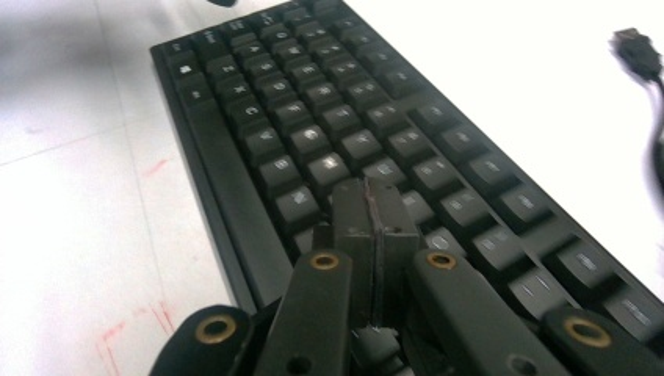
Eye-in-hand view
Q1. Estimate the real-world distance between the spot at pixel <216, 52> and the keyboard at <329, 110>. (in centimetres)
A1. approximately 8.2 centimeters

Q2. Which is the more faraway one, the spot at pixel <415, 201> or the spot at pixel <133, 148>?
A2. the spot at pixel <133, 148>

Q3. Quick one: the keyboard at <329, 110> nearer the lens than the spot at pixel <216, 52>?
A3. yes

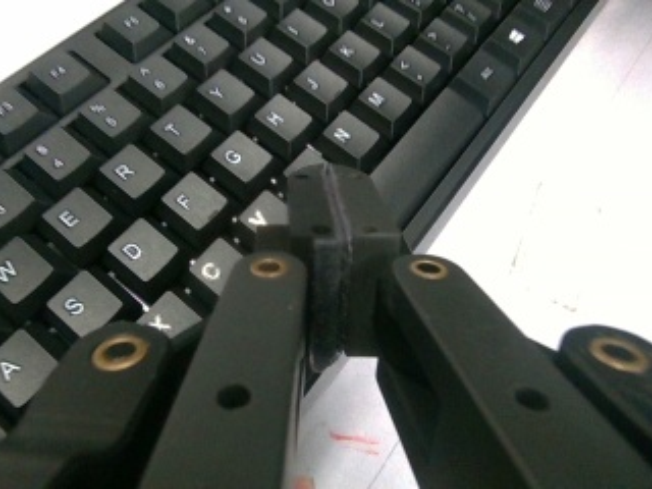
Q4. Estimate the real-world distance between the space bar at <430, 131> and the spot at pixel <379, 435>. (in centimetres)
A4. approximately 9.1 centimeters

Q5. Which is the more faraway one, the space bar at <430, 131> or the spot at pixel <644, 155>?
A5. the spot at pixel <644, 155>

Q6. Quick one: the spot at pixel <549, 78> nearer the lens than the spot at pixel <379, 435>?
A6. no

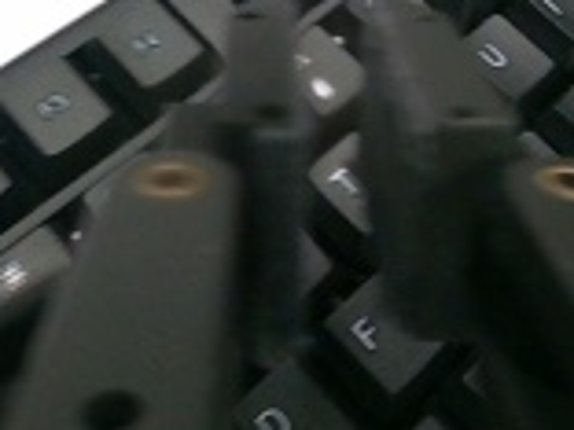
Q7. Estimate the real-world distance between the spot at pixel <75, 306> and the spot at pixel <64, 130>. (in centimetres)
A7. approximately 6.6 centimeters

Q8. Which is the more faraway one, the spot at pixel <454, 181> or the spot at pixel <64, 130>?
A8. the spot at pixel <64, 130>

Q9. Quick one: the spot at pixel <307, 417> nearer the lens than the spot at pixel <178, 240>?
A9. no

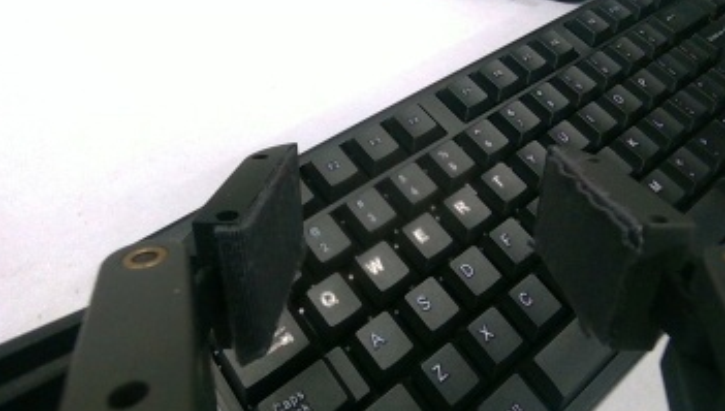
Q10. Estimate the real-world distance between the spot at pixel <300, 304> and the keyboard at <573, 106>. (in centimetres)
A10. approximately 14.1 centimeters

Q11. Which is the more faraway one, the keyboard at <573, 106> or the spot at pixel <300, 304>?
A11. the keyboard at <573, 106>

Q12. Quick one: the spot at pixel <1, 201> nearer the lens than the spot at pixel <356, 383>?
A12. no

